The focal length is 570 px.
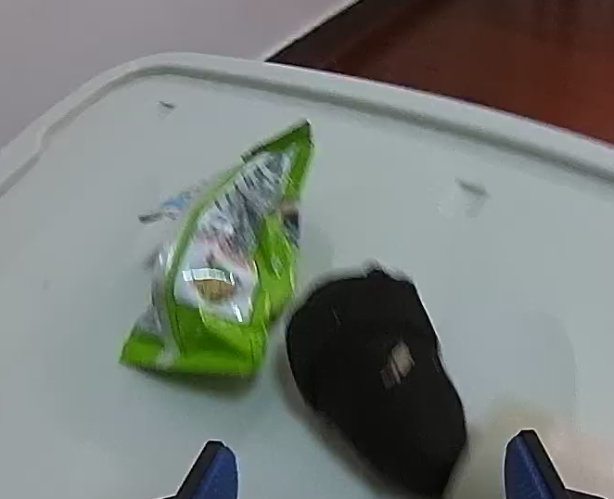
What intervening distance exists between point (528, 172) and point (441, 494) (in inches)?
7.71

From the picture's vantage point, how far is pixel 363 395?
17.5 cm

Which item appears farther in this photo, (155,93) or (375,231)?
(155,93)

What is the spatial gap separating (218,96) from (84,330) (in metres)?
0.20

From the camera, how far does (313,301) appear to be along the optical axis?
20.1 centimetres

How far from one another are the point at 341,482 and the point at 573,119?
96.2cm

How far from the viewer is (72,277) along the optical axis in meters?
0.29

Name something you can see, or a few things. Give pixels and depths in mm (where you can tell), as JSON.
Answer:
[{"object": "dark wooden floor", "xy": [552, 36], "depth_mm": 1193}, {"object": "bottle", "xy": [493, 489]}]

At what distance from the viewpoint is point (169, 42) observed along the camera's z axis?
2.638 ft

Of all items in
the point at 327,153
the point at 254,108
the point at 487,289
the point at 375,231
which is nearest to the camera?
the point at 487,289

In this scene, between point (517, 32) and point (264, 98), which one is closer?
point (264, 98)

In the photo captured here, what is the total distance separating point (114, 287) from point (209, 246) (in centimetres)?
7.8

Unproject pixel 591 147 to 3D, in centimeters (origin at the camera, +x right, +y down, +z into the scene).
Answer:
(16.1, -6.3, 29.5)

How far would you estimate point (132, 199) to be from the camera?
1.061ft

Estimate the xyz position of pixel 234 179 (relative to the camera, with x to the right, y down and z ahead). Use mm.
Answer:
(-33, -32, 254)

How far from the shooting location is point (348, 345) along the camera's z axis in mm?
183

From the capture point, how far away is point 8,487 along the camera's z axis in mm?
204

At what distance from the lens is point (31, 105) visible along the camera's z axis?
65.1 centimetres
